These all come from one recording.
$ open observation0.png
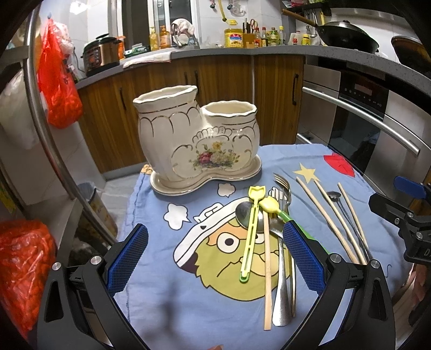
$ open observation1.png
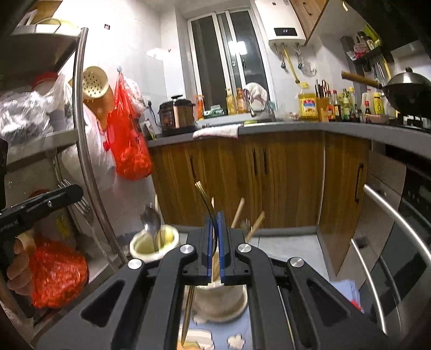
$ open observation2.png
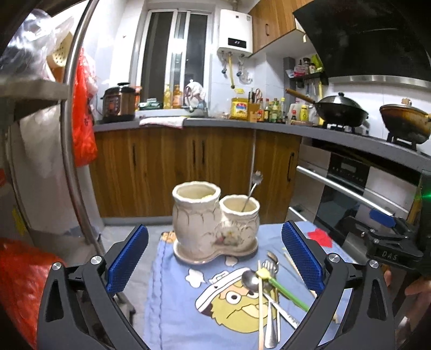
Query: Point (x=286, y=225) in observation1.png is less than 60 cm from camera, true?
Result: No
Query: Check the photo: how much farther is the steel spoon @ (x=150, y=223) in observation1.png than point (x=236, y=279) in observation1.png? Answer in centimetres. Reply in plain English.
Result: The difference in camera distance, the steel spoon @ (x=150, y=223) in observation1.png minus point (x=236, y=279) in observation1.png, is 18.6 cm.
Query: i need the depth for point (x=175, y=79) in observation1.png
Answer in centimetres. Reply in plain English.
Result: In camera coordinates, point (x=175, y=79) in observation1.png has a depth of 135.7 cm.
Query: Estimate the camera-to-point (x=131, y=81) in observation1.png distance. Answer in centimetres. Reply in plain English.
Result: Looking through the camera, point (x=131, y=81) in observation1.png is about 86.1 cm away.
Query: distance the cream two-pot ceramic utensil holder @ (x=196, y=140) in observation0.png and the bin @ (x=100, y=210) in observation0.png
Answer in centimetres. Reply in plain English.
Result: The distance from the cream two-pot ceramic utensil holder @ (x=196, y=140) in observation0.png to the bin @ (x=100, y=210) in observation0.png is 71.2 cm.
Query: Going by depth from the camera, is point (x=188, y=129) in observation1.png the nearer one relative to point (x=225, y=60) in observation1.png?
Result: Yes
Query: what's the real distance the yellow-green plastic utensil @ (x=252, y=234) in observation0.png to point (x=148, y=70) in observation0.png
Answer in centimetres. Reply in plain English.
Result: Point (x=148, y=70) in observation0.png lies at a distance from the yellow-green plastic utensil @ (x=252, y=234) in observation0.png of about 99.8 cm.
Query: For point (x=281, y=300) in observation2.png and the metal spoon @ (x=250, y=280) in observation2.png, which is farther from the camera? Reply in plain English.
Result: Comparing how far point (x=281, y=300) in observation2.png and the metal spoon @ (x=250, y=280) in observation2.png are from the camera, the farther is the metal spoon @ (x=250, y=280) in observation2.png.
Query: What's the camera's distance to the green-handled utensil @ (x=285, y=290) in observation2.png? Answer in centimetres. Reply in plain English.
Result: The distance between the lens and the green-handled utensil @ (x=285, y=290) in observation2.png is 23.1 cm.
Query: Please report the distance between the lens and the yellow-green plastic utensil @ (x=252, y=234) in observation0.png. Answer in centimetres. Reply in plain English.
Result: Measured from the camera, the yellow-green plastic utensil @ (x=252, y=234) in observation0.png is 18.7 cm away.
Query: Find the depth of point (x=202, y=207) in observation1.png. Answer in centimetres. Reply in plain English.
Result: Point (x=202, y=207) in observation1.png appears at a camera distance of 118.6 cm.
